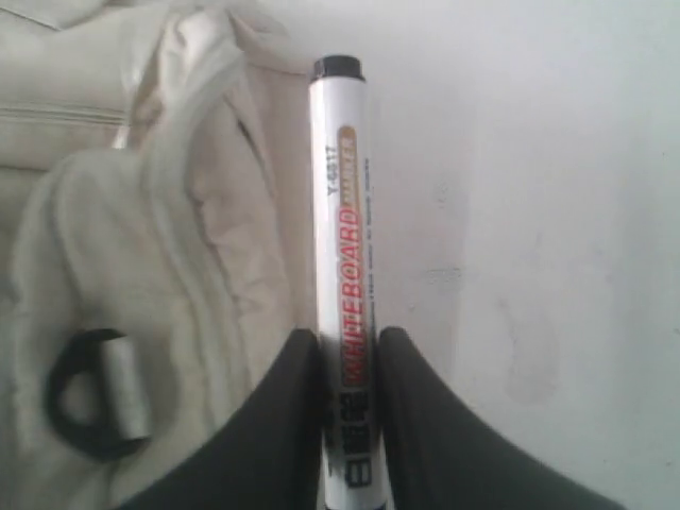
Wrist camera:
From where the picture was taken, point 578,273 is about 31.4cm away.
In terms of distance to the camera, between point 268,56 and point 404,355 the larger belongs to point 268,56.
Point 628,189 appears at a camera distance of 32.2cm.
The distance from the camera to point 446,34 is 34.9cm.
Relative to the camera, point 505,429 sits at a depth of 30.0cm.
From the lens, point 523,328 is about 31.1cm away.
Straight-line distance, point 268,56 to point 523,328: 22.6cm.
